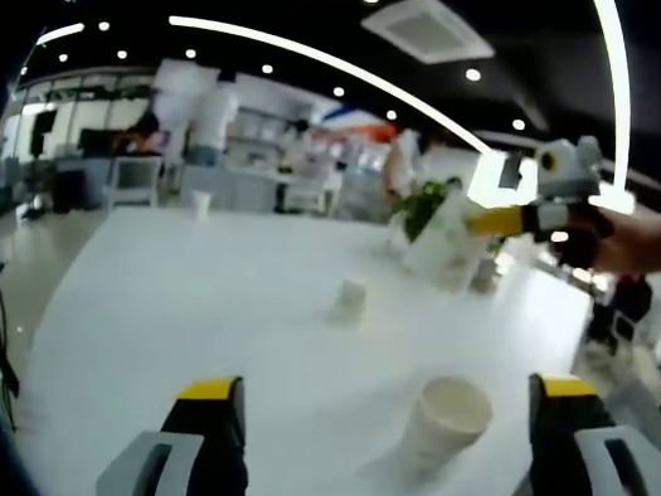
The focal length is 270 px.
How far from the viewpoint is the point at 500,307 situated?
69.5 cm

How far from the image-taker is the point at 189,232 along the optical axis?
2.456 ft

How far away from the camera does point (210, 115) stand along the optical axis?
197.7 cm

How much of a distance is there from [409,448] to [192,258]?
0.586 m

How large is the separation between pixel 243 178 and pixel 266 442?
110.4 centimetres

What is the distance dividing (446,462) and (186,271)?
0.562 metres

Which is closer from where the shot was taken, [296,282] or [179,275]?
[179,275]

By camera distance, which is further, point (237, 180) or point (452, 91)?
point (452, 91)

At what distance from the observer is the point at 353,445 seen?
23.2cm

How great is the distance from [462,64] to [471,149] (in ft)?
9.221

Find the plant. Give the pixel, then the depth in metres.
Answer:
(427,202), 0.801 metres

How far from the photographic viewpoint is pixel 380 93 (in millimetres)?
4918

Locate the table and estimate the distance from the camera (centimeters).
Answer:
[189,295], 44.1 centimeters

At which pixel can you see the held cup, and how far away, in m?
(450, 242), 0.211 m

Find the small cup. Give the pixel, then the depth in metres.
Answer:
(349,298), 0.459 metres

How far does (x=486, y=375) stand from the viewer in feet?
1.213

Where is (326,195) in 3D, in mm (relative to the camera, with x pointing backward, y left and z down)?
(-3101, 53, -607)

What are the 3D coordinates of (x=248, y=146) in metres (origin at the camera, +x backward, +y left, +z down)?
(-4.691, 1.611, -1.906)

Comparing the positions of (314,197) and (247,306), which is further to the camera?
(314,197)

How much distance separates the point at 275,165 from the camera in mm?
4945

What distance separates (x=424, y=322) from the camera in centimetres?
52.6
